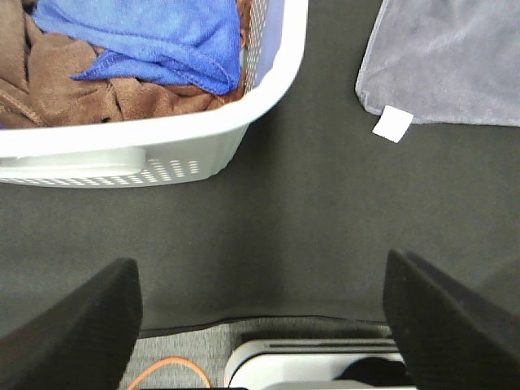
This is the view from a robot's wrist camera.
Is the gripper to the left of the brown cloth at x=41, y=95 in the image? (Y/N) N.
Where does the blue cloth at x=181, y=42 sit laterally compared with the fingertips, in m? 0.053 m left.
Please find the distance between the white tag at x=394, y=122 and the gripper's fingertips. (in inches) 11.5 in.
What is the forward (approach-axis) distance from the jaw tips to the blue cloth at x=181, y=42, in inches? 8.1 in.
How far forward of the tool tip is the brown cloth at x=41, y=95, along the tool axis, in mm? 167 mm.
